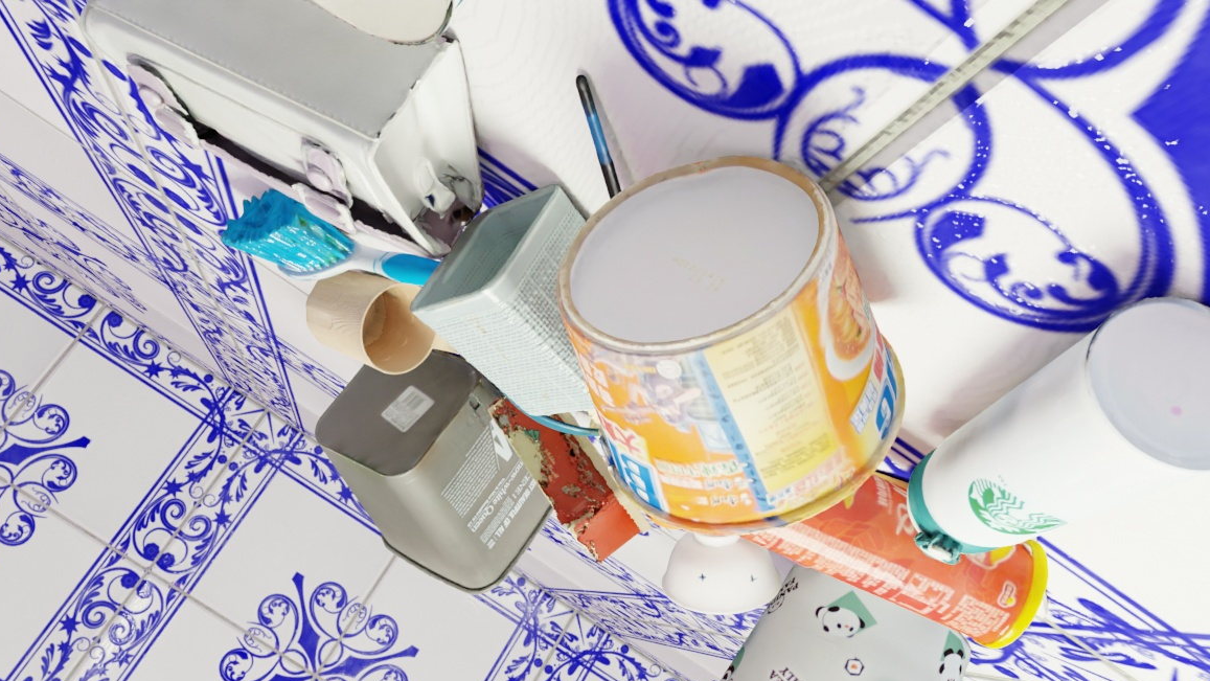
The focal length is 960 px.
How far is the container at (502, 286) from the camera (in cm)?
58.4
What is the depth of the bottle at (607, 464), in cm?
83.9
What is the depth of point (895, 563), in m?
0.55
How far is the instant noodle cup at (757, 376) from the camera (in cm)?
43.8
